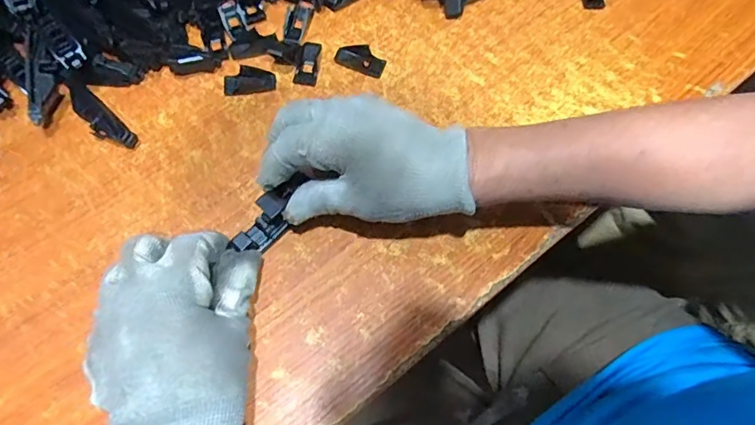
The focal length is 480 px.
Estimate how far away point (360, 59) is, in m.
0.396
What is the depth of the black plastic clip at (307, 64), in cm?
39.9
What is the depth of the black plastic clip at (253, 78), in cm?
38.9
